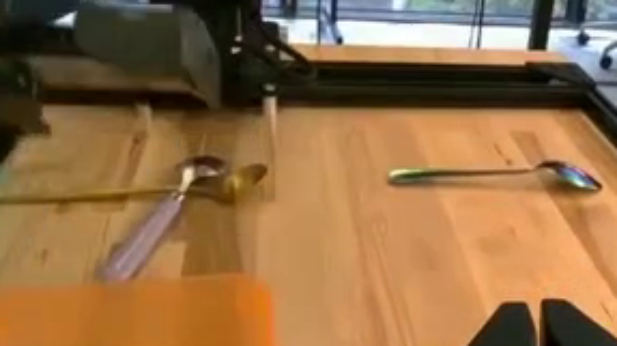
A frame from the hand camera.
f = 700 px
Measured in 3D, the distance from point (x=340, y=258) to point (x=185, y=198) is 13.1 centimeters.
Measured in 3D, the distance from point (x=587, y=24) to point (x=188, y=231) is 343.0 centimeters.
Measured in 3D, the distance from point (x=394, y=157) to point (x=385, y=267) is 15.5 centimeters.
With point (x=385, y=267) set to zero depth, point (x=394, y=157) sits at 13.5 centimeters.
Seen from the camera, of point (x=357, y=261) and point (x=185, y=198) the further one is point (x=185, y=198).
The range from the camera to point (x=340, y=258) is 45.8 centimeters.
